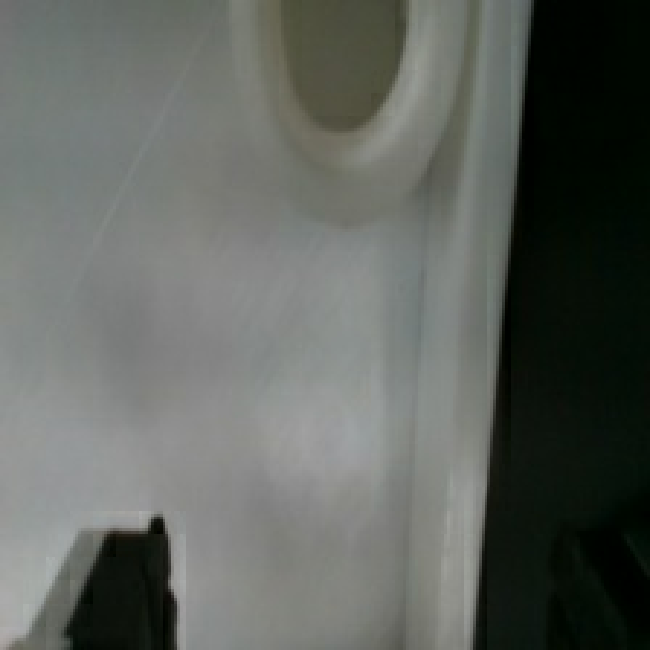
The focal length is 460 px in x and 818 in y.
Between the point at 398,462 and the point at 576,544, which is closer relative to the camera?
the point at 576,544

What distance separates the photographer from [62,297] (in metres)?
0.096

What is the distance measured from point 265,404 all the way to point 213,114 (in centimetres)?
3.6

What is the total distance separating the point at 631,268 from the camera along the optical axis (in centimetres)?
10.1

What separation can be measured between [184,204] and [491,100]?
0.208 ft

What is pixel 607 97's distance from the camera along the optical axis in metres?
0.094

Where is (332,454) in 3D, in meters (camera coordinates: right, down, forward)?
(0.001, 0.017, 0.104)

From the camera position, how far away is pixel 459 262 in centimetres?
9.9

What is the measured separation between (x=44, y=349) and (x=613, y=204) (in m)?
0.122

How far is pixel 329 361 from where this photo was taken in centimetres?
10.1

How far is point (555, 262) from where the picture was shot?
99 mm

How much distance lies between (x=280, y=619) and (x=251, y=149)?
0.063 meters

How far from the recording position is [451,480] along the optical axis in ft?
0.356

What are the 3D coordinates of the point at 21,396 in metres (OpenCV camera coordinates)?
(-0.066, 0.009, 0.099)

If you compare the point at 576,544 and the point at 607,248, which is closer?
the point at 576,544

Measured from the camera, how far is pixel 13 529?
0.104 meters

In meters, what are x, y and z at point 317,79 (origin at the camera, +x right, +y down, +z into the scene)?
(-0.002, -0.026, 0.090)

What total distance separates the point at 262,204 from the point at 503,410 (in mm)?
56

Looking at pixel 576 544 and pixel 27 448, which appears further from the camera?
pixel 27 448

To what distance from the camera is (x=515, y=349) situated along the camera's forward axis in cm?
9.5

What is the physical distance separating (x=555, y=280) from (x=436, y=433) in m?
0.032
